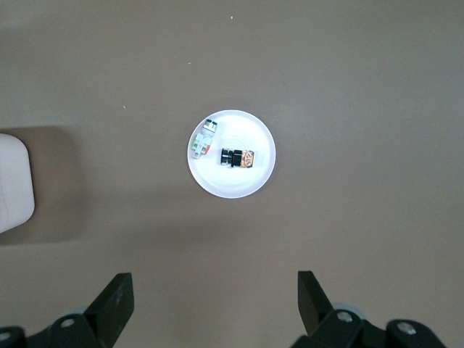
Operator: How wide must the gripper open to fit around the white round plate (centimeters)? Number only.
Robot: 18.5
